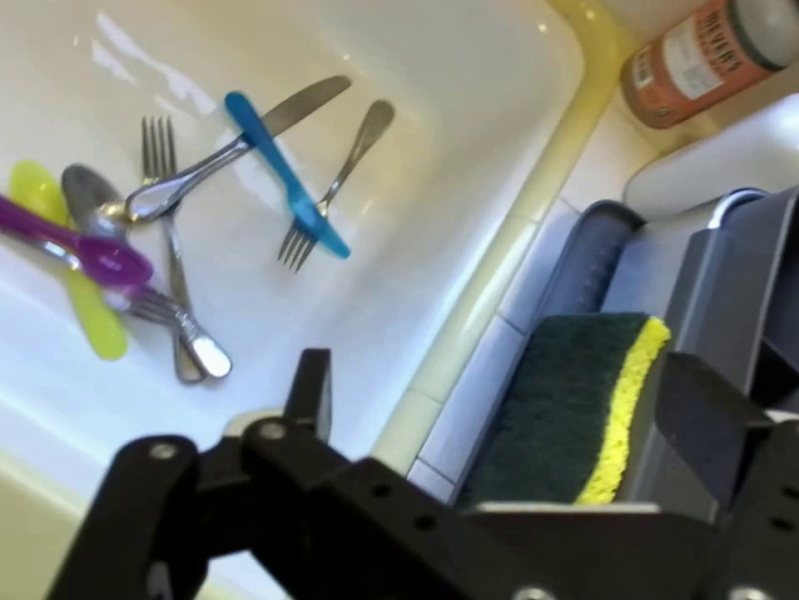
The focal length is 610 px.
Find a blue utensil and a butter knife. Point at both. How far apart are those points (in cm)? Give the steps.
Blue utensil: pixel (242, 111), depth ≈ 52.9 cm
Butter knife: pixel (320, 92), depth ≈ 56.9 cm
Gap in the image plane ≈ 7.0 cm
Depth gap = 56.9 − 52.9 = 4.0 cm
Total distance = √(gap in the image plane² + depth gap²) = √(7.0² + 4.0²) = 8.1 cm
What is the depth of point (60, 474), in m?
0.280
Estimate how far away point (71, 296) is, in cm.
45.0
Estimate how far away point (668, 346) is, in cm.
28.7
